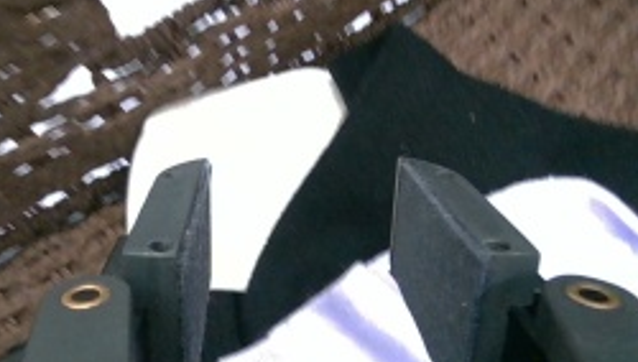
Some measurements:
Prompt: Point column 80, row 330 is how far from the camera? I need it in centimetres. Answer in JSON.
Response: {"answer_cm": 6.1}

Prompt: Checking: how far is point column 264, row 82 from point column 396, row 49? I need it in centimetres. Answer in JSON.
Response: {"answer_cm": 5.5}

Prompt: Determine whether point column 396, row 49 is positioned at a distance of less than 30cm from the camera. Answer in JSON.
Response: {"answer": true}

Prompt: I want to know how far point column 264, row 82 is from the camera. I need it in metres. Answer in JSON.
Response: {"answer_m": 0.210}

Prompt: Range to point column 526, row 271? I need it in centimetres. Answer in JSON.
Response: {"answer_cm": 7.6}

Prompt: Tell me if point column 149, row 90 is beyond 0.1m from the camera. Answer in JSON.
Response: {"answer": true}

